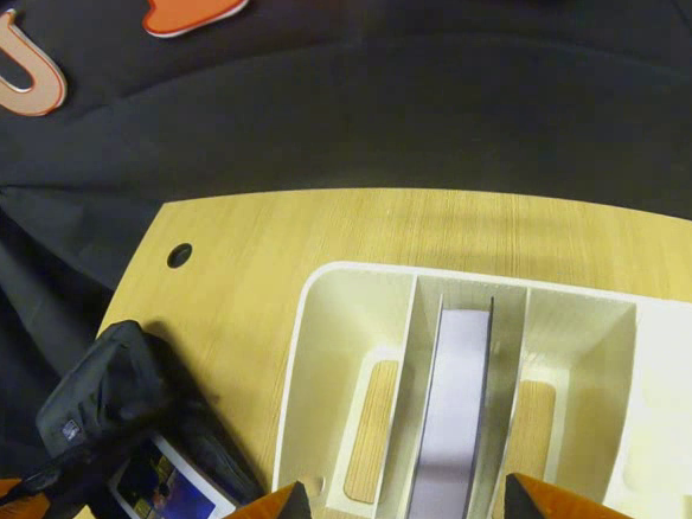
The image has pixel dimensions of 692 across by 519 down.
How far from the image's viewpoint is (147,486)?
1.192 feet

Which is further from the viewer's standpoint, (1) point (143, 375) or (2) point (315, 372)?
(1) point (143, 375)

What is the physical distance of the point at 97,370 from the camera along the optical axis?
453 mm

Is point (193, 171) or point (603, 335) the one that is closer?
point (603, 335)

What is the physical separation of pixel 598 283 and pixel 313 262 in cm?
37.5

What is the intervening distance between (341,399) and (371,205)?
1.054ft

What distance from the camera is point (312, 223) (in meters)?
0.575

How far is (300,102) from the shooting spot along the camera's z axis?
0.397 meters

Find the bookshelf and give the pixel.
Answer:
(339,358)

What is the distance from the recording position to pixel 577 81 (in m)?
0.266

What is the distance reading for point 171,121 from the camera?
44.5 centimetres

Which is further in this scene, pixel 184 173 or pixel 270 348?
pixel 184 173

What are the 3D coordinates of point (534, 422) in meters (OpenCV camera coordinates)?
(0.198, 0.187, 0.328)

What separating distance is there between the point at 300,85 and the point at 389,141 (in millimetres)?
133

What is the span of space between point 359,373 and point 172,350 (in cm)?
30.5

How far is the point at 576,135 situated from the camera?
33.4 centimetres

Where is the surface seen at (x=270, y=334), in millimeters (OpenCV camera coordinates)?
(-100, 108, 483)

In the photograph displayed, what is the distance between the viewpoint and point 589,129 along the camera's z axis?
1.045ft
